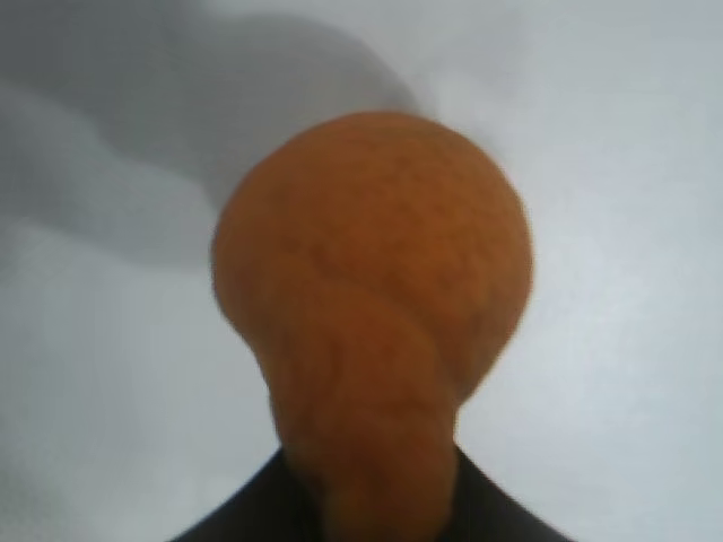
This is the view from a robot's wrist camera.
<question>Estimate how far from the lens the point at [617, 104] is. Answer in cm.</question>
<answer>It's roughly 30.3 cm from the lens.</answer>
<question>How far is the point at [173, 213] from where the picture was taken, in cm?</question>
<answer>Maybe 31.9 cm.</answer>
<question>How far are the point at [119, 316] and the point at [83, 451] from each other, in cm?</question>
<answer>Straight line: 8.6 cm.</answer>
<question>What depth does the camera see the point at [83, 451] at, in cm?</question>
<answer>The depth is 34.4 cm.</answer>
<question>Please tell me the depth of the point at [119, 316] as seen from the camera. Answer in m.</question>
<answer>0.329 m from the camera.</answer>
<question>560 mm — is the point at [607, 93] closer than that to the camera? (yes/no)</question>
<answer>yes</answer>
